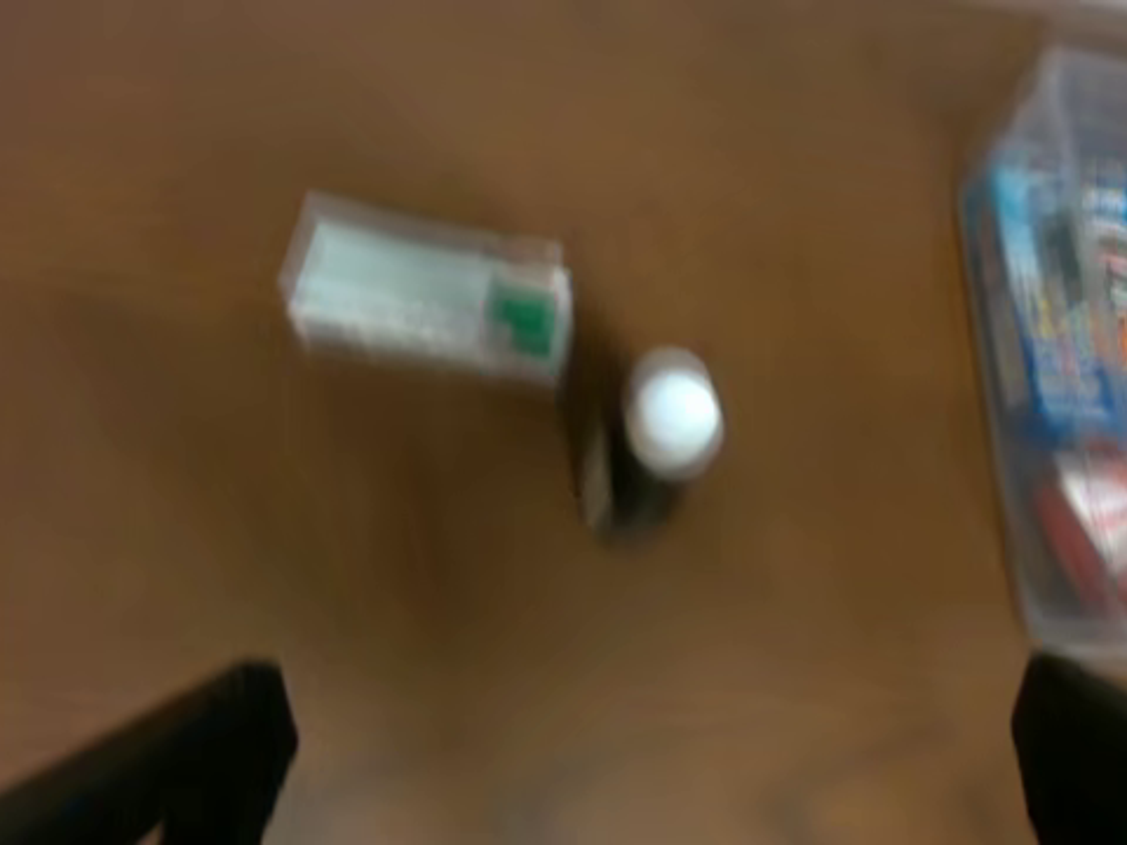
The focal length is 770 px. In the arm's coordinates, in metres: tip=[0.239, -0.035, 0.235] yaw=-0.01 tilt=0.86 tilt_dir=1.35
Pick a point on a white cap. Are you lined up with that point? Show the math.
White cap: pixel (672, 418)
Going straight down, the gripper lands at: (489, 716)
Offset right in the picture ≈ 0.047 m
Offset up in the picture ≈ 0.096 m
Picture right, in the arm's axes = (cos(yaw), sin(yaw)) = (cos(-0.01), sin(-0.01)) = (1.000, -0.010)
Picture up, in the arm's axes = (-sin(yaw), cos(yaw)) = (0.010, 1.000)
Move = offset right · picture right + offset up · picture up = 0.047 · (1.000, -0.010) + 0.096 · (0.010, 1.000) = (0.048, 0.096) m
Goal = tip + move = (0.239, -0.035) + (0.048, 0.096) = (0.287, 0.061) m
Length of the move = √(0.048² + 0.096²) = 0.107 m
Lined up (within 0.02 m)? 0.107 ≥ 0.02, so no
